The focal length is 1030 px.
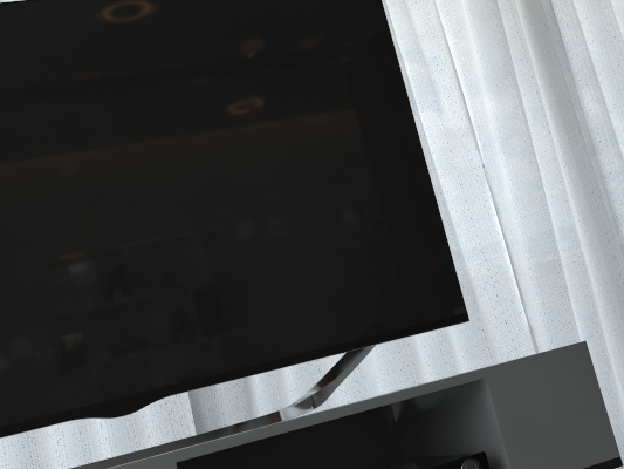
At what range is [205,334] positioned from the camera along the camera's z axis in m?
1.73

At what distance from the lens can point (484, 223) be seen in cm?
338

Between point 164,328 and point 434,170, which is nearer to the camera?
point 164,328

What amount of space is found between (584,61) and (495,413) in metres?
2.31

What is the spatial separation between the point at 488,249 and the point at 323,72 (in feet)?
5.28

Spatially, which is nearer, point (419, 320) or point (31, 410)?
point (31, 410)

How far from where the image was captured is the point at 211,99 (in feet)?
5.99

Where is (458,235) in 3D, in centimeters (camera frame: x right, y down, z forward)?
(48, 0, 338)

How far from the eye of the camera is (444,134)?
340cm

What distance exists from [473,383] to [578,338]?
1.79 m

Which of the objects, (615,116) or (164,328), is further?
(615,116)

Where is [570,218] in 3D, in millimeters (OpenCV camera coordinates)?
(875, -52, 3452)

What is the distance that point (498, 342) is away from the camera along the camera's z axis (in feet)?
10.9

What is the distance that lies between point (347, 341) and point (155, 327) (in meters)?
0.32

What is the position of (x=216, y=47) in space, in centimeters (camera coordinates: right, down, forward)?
(-17, -33, 185)

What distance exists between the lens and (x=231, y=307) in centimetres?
175

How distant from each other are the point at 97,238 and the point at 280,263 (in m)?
0.31

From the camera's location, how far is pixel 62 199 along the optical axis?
1723 mm

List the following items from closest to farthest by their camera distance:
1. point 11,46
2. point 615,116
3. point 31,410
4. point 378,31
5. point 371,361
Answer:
point 31,410, point 11,46, point 378,31, point 371,361, point 615,116

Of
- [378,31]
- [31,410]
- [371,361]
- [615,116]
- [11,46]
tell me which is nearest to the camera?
[31,410]

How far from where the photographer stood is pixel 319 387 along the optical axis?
75.0 inches

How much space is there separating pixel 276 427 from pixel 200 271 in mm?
344

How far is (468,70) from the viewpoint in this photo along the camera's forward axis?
11.4ft
